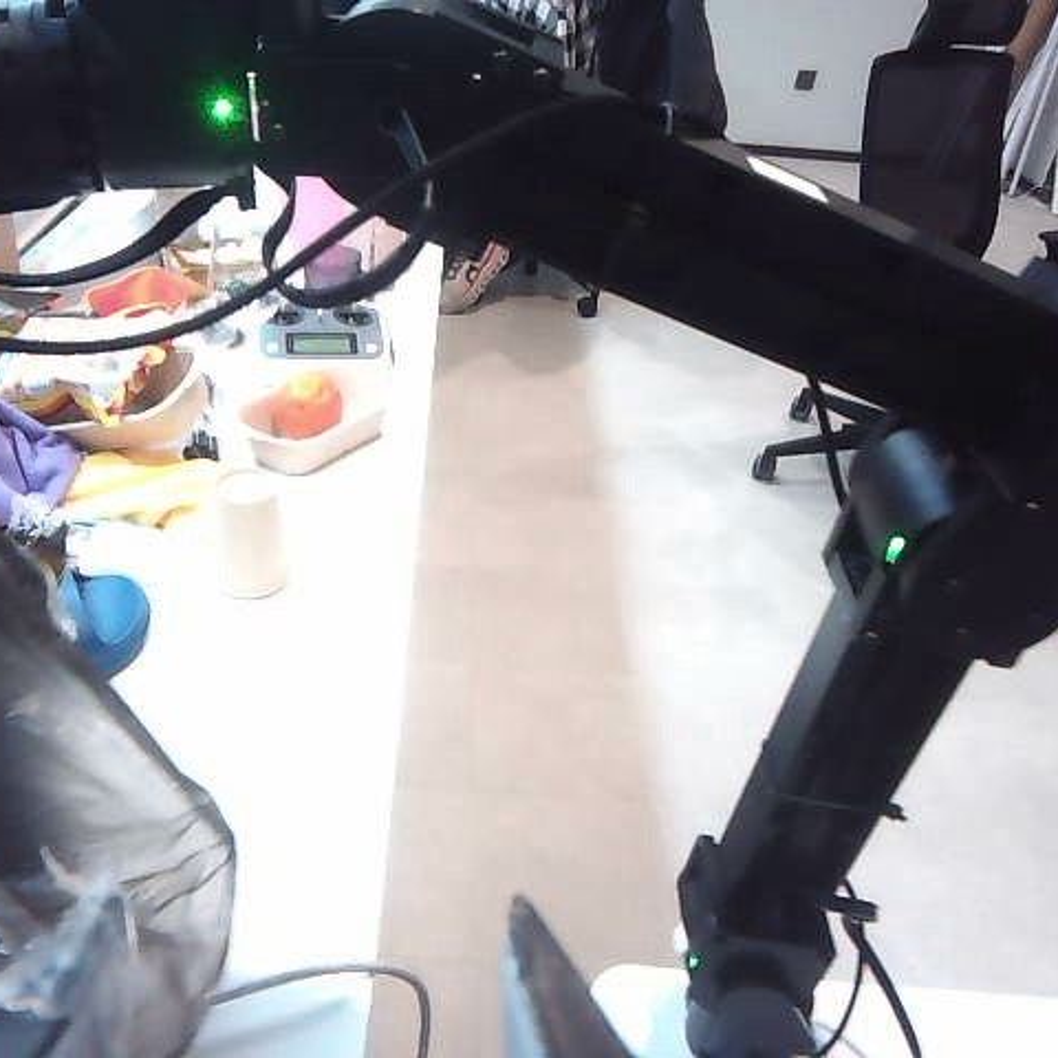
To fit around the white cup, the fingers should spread 5.6 cm.
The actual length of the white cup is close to 11.5 cm.
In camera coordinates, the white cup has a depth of 85.0 cm.
